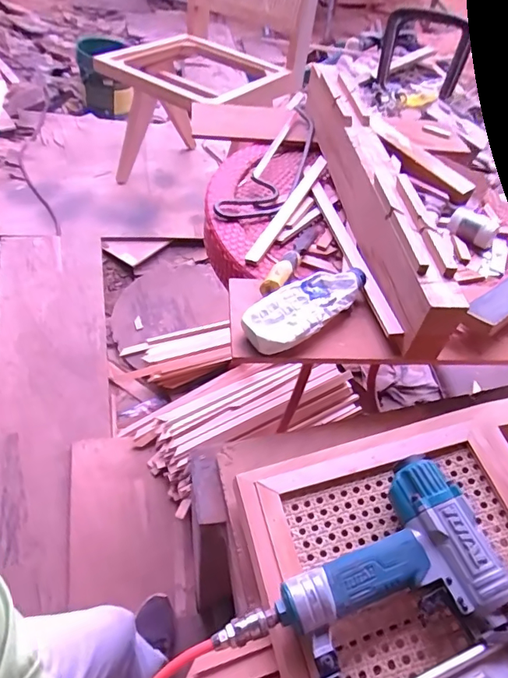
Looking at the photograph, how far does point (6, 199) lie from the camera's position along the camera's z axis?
5.736ft

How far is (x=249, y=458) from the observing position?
60.4 centimetres

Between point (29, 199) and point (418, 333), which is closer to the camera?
point (418, 333)

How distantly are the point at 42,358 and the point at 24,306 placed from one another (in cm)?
18.2

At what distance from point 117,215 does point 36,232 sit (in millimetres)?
305

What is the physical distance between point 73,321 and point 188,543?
2.472 feet

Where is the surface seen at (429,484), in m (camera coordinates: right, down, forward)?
(0.178, 0.147, 0.484)

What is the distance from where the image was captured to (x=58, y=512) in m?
1.218

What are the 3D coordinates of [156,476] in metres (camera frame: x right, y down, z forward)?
(-0.261, 0.371, 1.287)

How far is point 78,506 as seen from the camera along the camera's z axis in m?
1.228

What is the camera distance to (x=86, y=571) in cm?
114.9

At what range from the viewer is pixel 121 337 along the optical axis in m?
1.527

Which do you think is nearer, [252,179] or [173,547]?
[252,179]

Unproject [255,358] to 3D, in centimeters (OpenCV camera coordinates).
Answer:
(0.2, 2.6, 61.3)

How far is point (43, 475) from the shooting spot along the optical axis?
1264 mm

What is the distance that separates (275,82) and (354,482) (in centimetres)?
167.7

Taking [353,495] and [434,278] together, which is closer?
[353,495]

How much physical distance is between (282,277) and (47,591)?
37.72 inches

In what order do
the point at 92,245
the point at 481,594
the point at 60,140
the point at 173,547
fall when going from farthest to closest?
1. the point at 60,140
2. the point at 92,245
3. the point at 173,547
4. the point at 481,594

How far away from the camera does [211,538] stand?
1.214 m

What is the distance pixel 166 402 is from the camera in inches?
55.75

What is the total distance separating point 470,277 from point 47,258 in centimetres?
131.8

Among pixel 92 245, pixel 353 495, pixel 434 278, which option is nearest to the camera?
pixel 353 495
